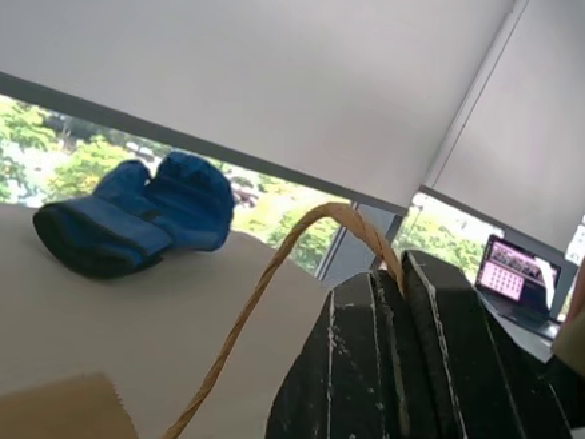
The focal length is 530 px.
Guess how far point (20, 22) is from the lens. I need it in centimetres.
About 67.7 cm.
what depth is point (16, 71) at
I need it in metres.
About 0.698 m.
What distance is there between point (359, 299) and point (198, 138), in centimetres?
About 89.3 cm.
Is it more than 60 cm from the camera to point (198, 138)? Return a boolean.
True
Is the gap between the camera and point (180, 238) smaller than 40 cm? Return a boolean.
False
